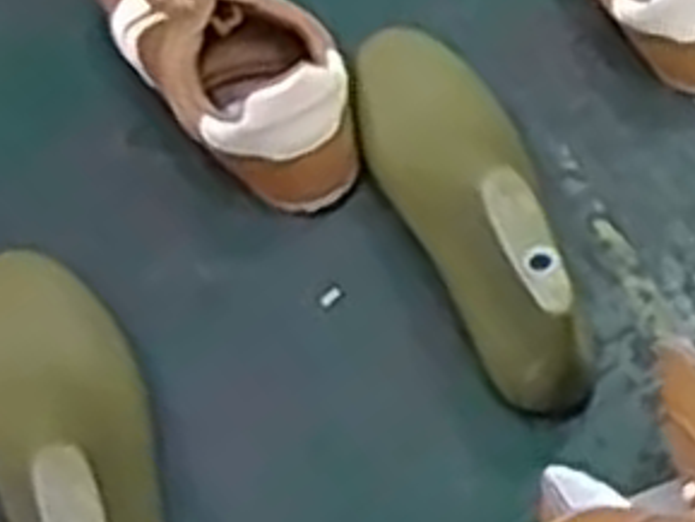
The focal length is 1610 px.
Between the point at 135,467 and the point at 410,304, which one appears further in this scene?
the point at 410,304

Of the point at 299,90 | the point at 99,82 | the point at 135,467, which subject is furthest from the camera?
the point at 99,82

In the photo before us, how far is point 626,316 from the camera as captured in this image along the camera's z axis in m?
0.840

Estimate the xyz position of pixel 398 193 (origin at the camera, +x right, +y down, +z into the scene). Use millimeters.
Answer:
(27, -36, 869)

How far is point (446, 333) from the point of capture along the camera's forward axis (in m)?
0.834

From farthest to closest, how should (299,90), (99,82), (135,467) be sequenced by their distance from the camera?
(99,82)
(299,90)
(135,467)

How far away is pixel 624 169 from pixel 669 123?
4.2 centimetres

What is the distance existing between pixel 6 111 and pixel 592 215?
0.329 m

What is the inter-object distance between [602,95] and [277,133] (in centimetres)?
20.0

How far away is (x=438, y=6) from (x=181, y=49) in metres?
0.178

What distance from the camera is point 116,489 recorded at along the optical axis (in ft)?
2.341

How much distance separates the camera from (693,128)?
2.969ft

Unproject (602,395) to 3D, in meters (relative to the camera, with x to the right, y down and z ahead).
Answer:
(0.128, 0.068, 0.805)

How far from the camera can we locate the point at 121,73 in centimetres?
92.4

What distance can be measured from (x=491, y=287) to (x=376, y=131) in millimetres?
152

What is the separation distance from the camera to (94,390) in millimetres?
764

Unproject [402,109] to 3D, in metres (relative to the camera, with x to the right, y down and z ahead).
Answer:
(0.030, -0.082, 0.882)

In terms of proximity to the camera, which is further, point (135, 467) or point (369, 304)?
point (369, 304)

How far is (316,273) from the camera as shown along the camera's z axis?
2.811 ft

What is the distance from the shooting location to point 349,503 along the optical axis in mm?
782

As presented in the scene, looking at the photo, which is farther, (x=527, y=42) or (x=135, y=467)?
(x=527, y=42)

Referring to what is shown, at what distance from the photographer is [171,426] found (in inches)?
31.91

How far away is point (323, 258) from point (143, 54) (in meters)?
0.151
